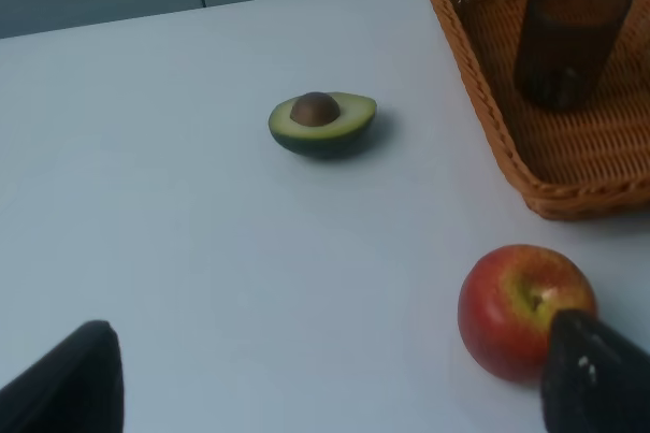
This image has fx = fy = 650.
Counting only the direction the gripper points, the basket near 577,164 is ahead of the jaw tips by 0.36 meters.
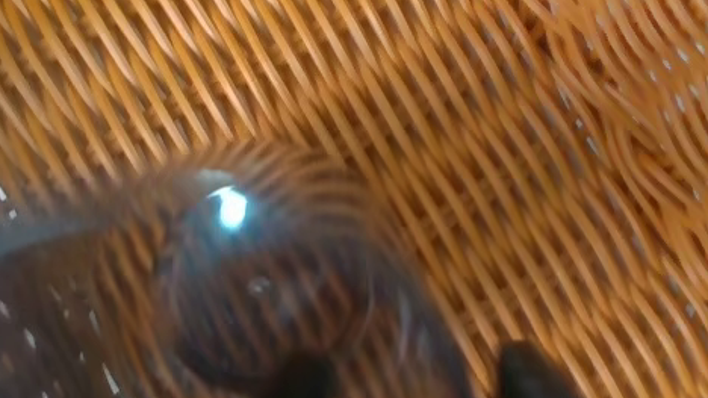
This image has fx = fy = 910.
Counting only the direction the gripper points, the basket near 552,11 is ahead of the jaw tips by 0.09 meters.
